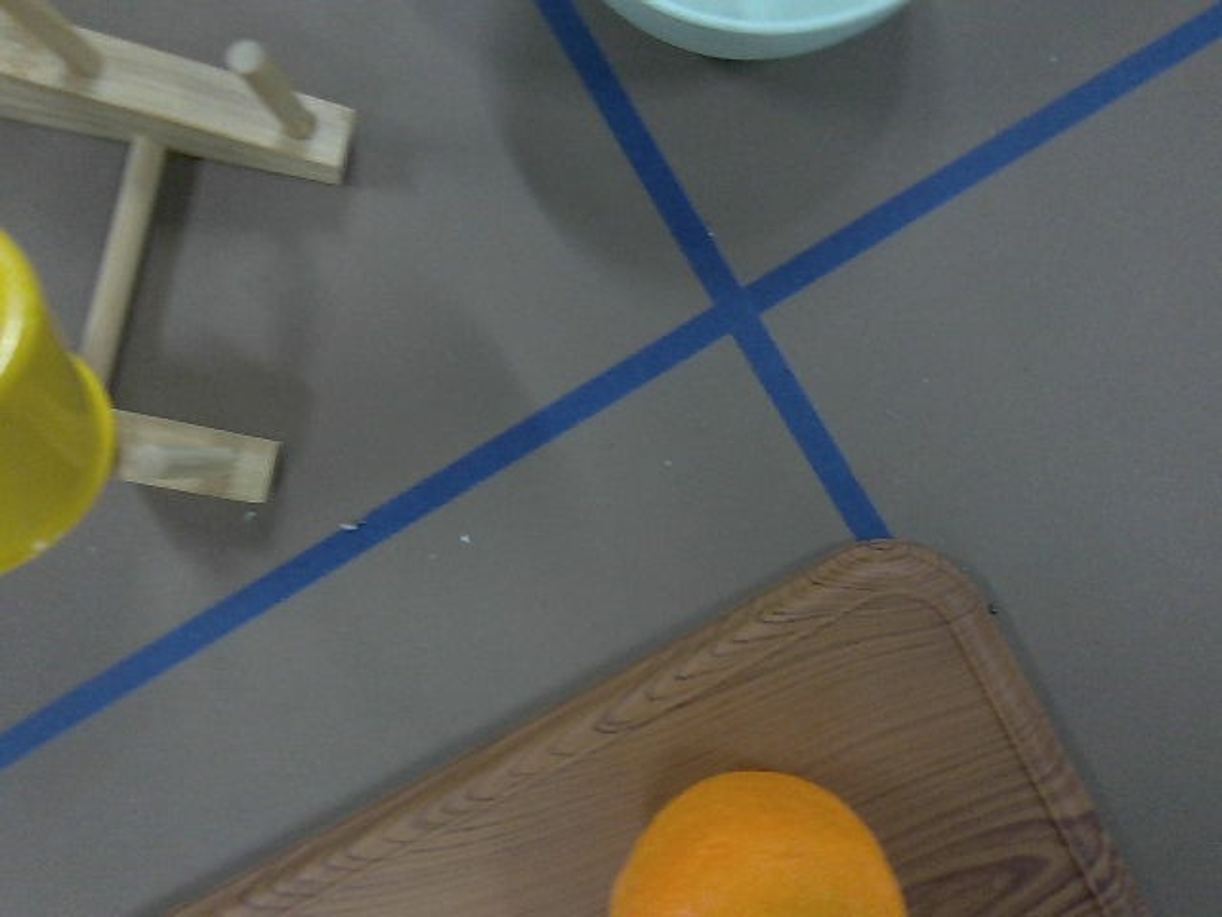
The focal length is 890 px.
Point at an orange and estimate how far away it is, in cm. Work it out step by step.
Position in the image: (757, 849)
Endpoints: (634, 844), (879, 844)
Apparent size = 879 - 634 = 245 px
Actual size ≈ 6.5 cm
Distance = focal length · actual size / apparent size = 890 · 6.5 / 245 = 23.6 cm
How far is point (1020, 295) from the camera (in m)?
0.28
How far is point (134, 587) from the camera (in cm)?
27.4
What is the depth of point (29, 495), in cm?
20.0
